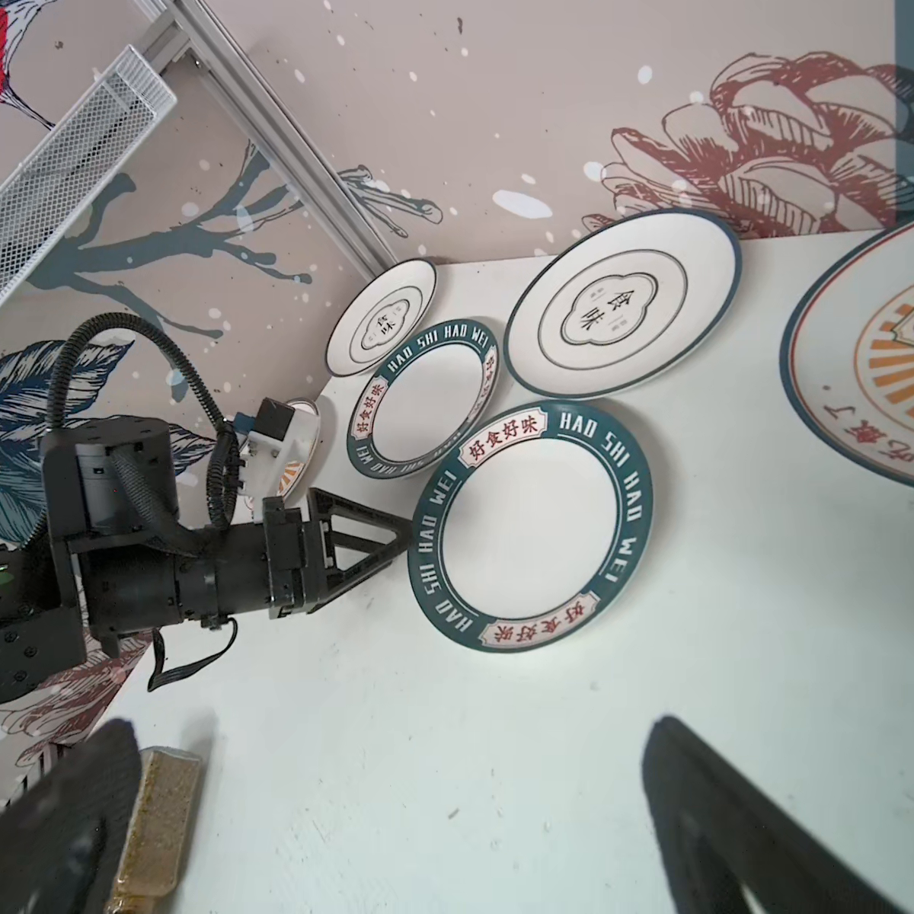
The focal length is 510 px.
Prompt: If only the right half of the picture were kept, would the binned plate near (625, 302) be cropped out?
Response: no

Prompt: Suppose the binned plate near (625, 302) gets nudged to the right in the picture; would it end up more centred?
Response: no

